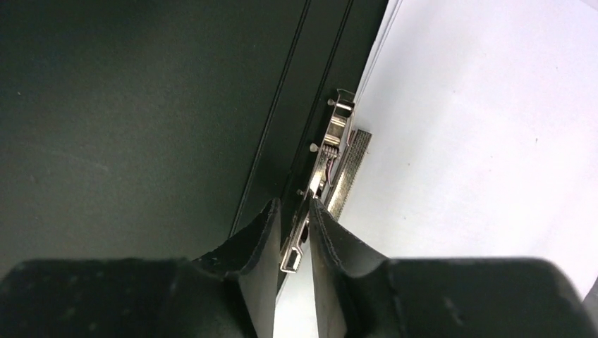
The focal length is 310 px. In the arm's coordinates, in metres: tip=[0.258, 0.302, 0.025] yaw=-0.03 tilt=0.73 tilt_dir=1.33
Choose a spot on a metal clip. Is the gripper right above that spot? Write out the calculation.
Metal clip: pixel (331, 151)
Going straight down, the gripper lands at: (290, 197)
Gap right in the image ≈ 0.021 m
Gap up in the image ≈ 0.026 m
Image right, in the arm's axes = (cos(yaw), sin(yaw)) = (cos(-0.03), sin(-0.03)) = (1.000, -0.030)
Image up, in the arm's axes = (-sin(yaw), cos(yaw)) = (0.030, 1.000)
Move = gap right * image right + gap up * image up = 0.021 * (1.000, -0.030) + 0.026 * (0.030, 1.000) = (0.022, 0.025) m
New position = tip + move = (0.258, 0.302) + (0.022, 0.025) = (0.280, 0.327) m
Length of the move = sqrt(0.022^2 + 0.025^2) = 0.033 m
Lined up (within 0.02 m)? 0.033 >= 0.02, so no
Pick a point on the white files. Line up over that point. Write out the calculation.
White files: pixel (479, 141)
Going straight down, the gripper lands at: (290, 197)
Gap right in the image ≈ 0.112 m
Gap up in the image ≈ 0.029 m
Image right, in the arm's axes = (cos(yaw), sin(yaw)) = (cos(-0.03), sin(-0.03)) = (1.000, -0.030)
Image up, in the arm's axes = (-sin(yaw), cos(yaw)) = (0.030, 1.000)
Move = gap right * image right + gap up * image up = 0.112 * (1.000, -0.030) + 0.029 * (0.030, 1.000) = (0.113, 0.026) m
New position = tip + move = (0.258, 0.302) + (0.113, 0.026) = (0.371, 0.328) m
Length of the move = sqrt(0.113^2 + 0.026^2) = 0.116 m
Lined up already (within 0.02 m)? 0.116 >= 0.02, so no
